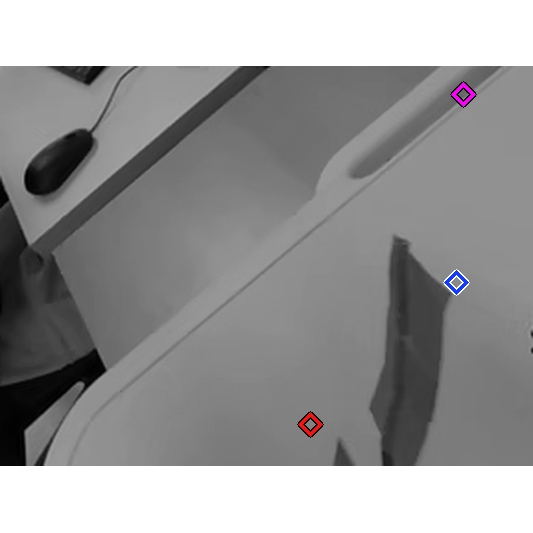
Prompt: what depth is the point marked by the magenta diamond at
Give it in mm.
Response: approx. 379 mm

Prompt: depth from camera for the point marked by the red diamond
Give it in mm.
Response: approx. 295 mm

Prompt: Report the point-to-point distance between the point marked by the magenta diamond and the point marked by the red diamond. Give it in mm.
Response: approx. 197 mm

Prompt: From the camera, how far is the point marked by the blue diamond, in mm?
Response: approx. 300 mm

